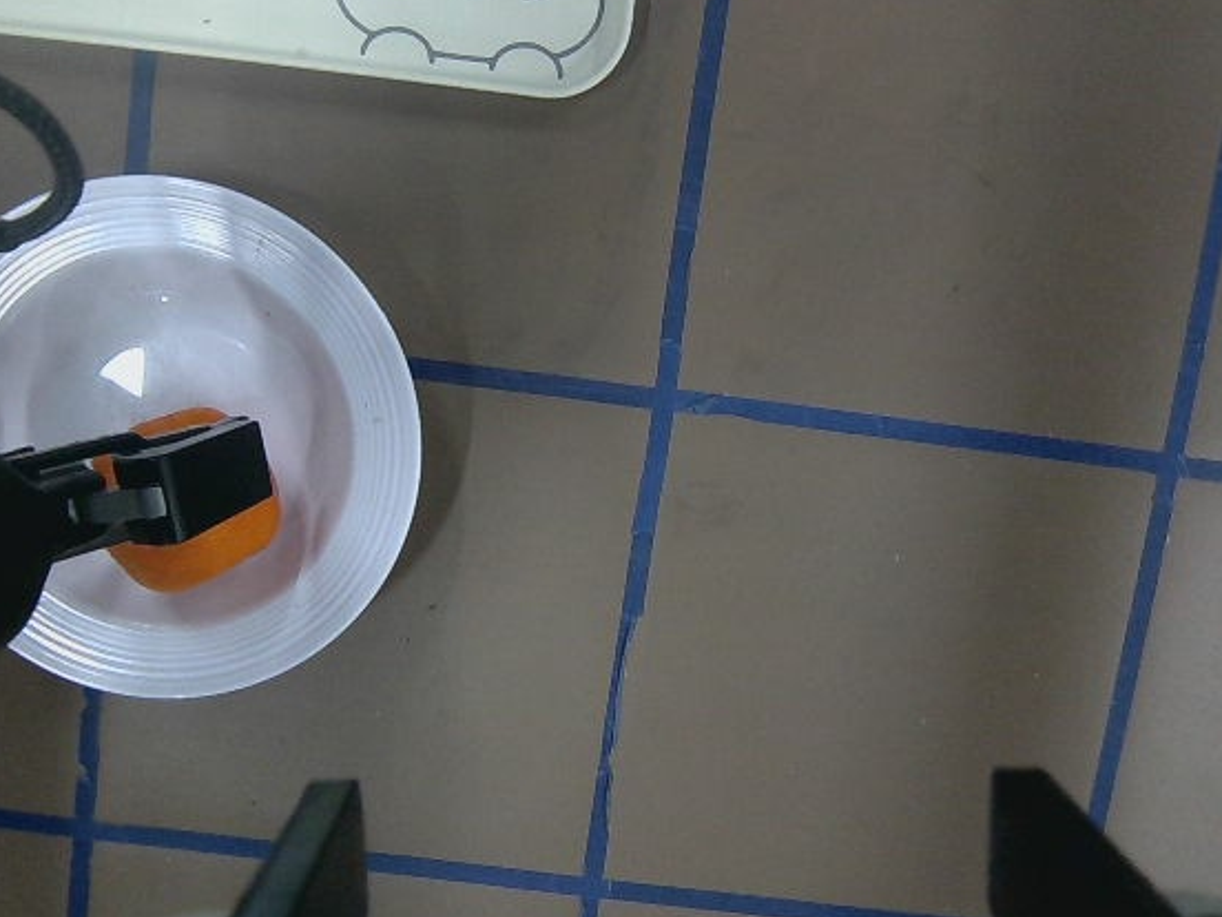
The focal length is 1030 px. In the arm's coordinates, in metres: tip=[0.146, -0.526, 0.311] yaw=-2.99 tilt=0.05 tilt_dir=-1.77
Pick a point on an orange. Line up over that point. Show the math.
Orange: at (173, 568)
Going straight down, the gripper lands at: (610, 508)
Offset right in the image ≈ -0.174 m
Offset up in the image ≈ -0.010 m
Image right, in the arm's axes = (cos(yaw), sin(yaw)) = (cos(-2.99), sin(-2.99)) = (-0.989, -0.151)
Image up, in the arm's axes = (-sin(yaw), cos(yaw)) = (0.151, -0.989)
Move = offset right · image right + offset up · image up = -0.174 · (-0.989, -0.151) + (-0.010) · (0.151, -0.989) = (0.171, 0.036) m
Goal = tip + move = (0.146, -0.526) + (0.171, 0.036) = (0.317, -0.490) m
Distance to move = √(0.171² + 0.036²) = 0.175 m
Lined up before moving (within 0.02 m)? 0.175 ≥ 0.02, so no
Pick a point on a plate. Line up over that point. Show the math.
Plate: at (178, 293)
Going straight down, the gripper lands at: (610, 508)
Offset right in the image ≈ -0.184 m
Offset up in the image ≈ 0.101 m
Image right, in the arm's axes = (cos(yaw), sin(yaw)) = (cos(-2.99), sin(-2.99)) = (-0.989, -0.151)
Image up, in the arm's axes = (-sin(yaw), cos(yaw)) = (0.151, -0.989)
Move = offset right · image right + offset up · image up = -0.184 · (-0.989, -0.151) + 0.101 · (0.151, -0.989) = (0.197, -0.072) m
Goal = tip + move = (0.146, -0.526) + (0.197, -0.072) = (0.343, -0.598) m
Distance to move = √(0.197² + (-0.072)²) = 0.210 m
Lined up before moving (within 0.02 m)? 0.210 ≥ 0.02, so no
